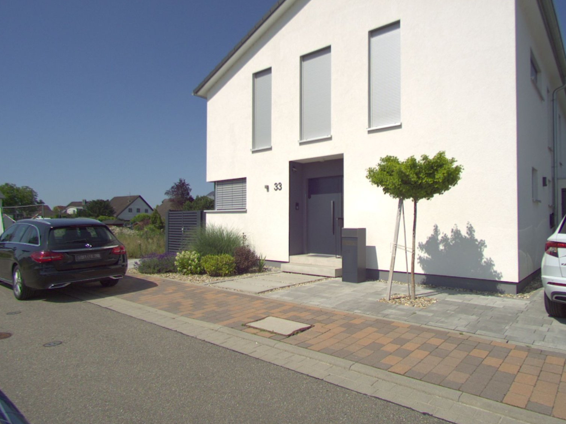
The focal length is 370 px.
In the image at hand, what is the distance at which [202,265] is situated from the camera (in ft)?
30.8

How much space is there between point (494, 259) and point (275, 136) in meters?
6.26

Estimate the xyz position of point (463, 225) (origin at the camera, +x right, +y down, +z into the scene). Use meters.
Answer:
(3.49, 0.25, 7.16)

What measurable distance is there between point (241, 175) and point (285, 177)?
1.79 m

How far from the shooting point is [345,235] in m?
8.90

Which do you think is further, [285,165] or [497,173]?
[285,165]

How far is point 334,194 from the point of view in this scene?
391 inches

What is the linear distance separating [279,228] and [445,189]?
507 centimetres

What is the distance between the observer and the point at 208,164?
12.4m

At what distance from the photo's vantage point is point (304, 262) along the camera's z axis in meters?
9.73

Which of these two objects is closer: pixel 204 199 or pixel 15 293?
pixel 15 293

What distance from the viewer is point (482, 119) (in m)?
6.96

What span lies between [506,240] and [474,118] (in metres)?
2.32

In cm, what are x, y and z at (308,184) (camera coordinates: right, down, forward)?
(74, -76, 1058)

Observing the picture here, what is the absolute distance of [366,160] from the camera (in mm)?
8549

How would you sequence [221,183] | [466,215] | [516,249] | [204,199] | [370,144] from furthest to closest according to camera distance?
1. [204,199]
2. [221,183]
3. [370,144]
4. [466,215]
5. [516,249]

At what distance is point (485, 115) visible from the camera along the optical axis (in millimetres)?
6941

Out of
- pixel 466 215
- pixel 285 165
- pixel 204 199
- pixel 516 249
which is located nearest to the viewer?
pixel 516 249

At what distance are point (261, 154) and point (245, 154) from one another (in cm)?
71

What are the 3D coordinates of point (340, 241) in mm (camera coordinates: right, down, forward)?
(1511, 767, 9826)

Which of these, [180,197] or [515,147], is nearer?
[515,147]

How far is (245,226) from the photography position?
36.8ft

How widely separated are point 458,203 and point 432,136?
4.72 ft
